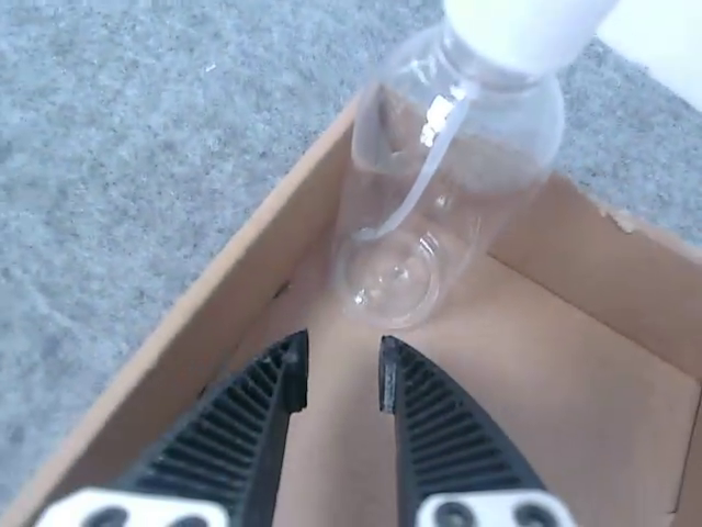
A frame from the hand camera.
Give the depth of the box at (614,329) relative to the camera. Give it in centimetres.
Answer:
17.9 centimetres
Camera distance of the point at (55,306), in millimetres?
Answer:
153 millimetres
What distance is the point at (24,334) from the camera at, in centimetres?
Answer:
14.8 centimetres
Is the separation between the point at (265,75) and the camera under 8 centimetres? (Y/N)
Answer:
N
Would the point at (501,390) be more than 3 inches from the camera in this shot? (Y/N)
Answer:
Y
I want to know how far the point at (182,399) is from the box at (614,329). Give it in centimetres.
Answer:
14.7 centimetres
